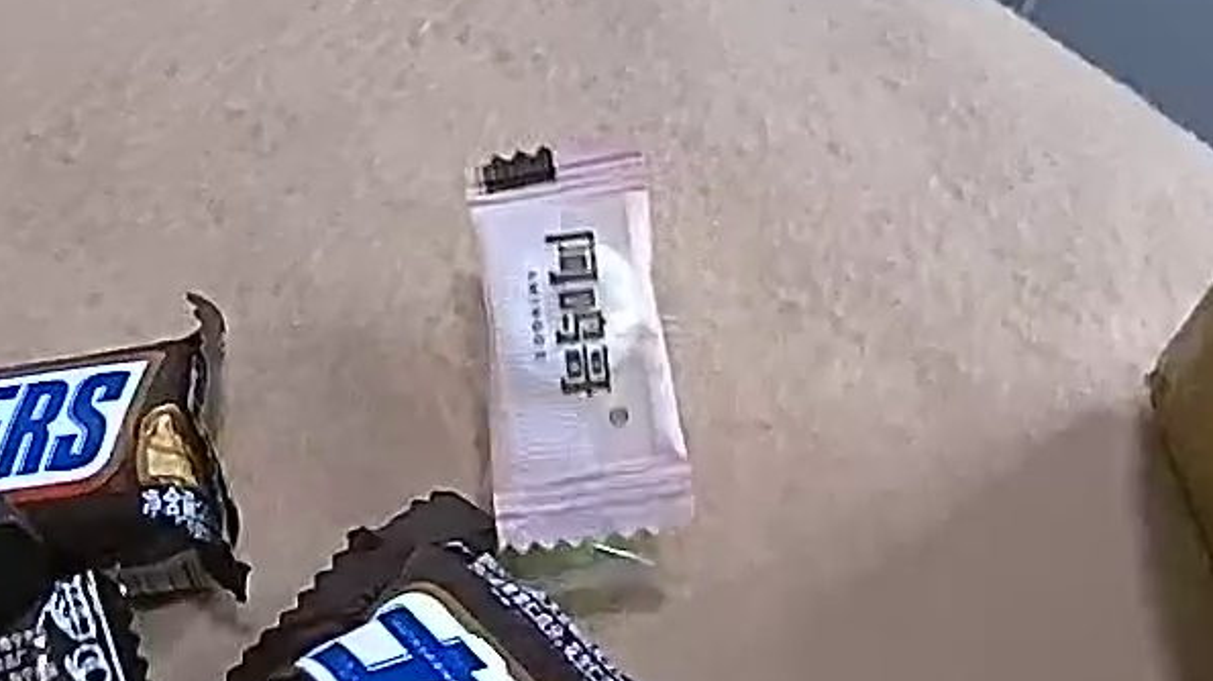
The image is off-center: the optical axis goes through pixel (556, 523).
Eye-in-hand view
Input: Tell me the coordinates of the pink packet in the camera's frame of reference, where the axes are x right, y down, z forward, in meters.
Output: [0.002, -0.001, 0.142]
